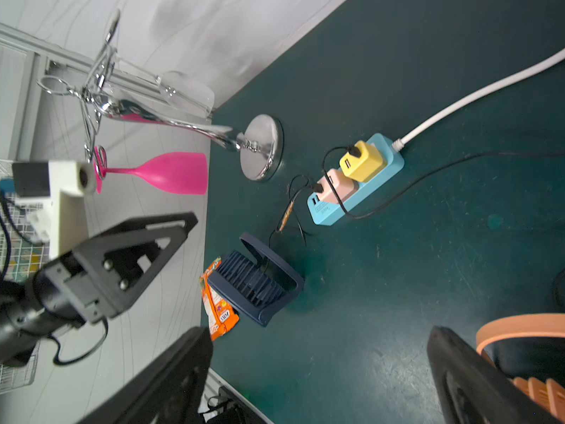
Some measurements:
### how much do we shift the wrist sideways to center the fingers on the light-blue power strip at (x=326, y=212)
Give it in inches.
1.0 inches right

### how much do we shift the wrist sideways to center the fingers on the yellow plug at (x=362, y=168)
Give it in inches.
2.4 inches right

### How much more forward travel do the fingers need to be level with the light-blue power strip at (x=326, y=212)? Give it in inches.
approx. 10.6 inches

### By how much should the gripper move forward to bring its tips level with the yellow plug at (x=362, y=168)? Give it in inches.
approx. 8.6 inches

